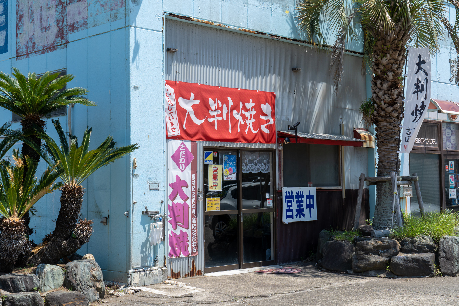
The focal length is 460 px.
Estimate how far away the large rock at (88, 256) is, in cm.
767.2
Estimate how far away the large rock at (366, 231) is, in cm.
953.9
